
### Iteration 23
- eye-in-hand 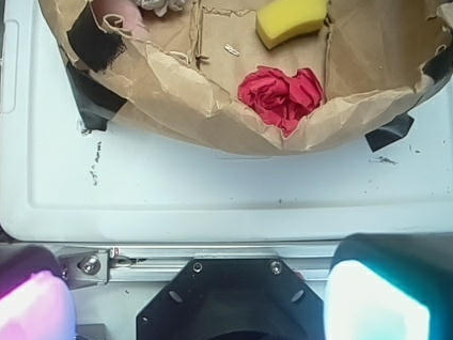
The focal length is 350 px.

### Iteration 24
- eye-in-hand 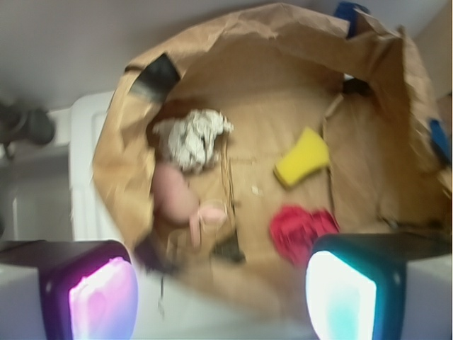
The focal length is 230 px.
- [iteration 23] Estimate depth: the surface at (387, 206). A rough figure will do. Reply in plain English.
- The surface at (387, 206) has a depth from the camera of 12 inches.
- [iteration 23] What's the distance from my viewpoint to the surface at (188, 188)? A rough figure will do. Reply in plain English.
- The camera is separated from the surface at (188, 188) by 11 inches.
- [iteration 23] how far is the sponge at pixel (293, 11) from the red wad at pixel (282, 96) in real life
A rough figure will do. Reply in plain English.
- The segment joining the red wad at pixel (282, 96) and the sponge at pixel (293, 11) has a length of 3 inches.
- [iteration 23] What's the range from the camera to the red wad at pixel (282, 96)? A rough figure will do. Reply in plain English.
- Looking through the camera, the red wad at pixel (282, 96) is about 10 inches away.
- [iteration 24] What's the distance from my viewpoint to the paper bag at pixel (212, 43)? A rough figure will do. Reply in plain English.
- As far as I can tell, the paper bag at pixel (212, 43) is 7 inches from the camera.
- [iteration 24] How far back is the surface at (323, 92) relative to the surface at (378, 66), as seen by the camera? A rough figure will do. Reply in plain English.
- Measured from the camera, the surface at (323, 92) sits behind the surface at (378, 66) by 3 inches.
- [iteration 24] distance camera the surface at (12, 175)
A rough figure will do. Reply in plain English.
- From the lens, the surface at (12, 175) is about 11 inches away.
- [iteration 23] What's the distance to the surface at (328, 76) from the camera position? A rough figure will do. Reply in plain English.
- The surface at (328, 76) is at a depth of 11 inches.
